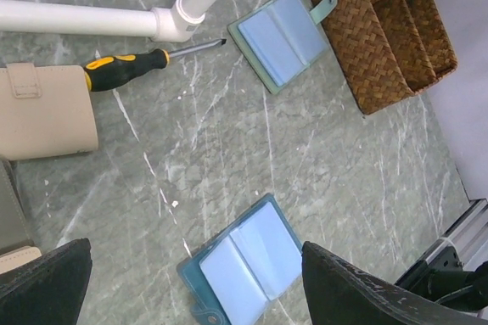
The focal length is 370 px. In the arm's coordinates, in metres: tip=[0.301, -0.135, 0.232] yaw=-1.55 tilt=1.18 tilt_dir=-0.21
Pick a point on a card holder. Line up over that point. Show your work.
Card holder: at (24, 102)
Spot straight below the gripper: (84, 272)
Error right in the image ≈ -0.068 m
Error up in the image ≈ 0.137 m
Image right, in the arm's axes = (cos(yaw), sin(yaw)) = (cos(-1.55), sin(-1.55)) = (0.021, -1.000)
Image up, in the arm's axes = (-sin(yaw), cos(yaw)) = (1.000, 0.021)
Move = error right · image right + error up · image up = -0.068 · (0.021, -1.000) + 0.137 · (1.000, 0.021) = (0.136, 0.071) m
New position = tip + move = (0.301, -0.135) + (0.136, 0.071) = (0.437, -0.064) m
Distance to move = √(0.136² + 0.071²) = 0.153 m
Lined up before the move (within 0.02 m)? 0.153 ≥ 0.02, so no
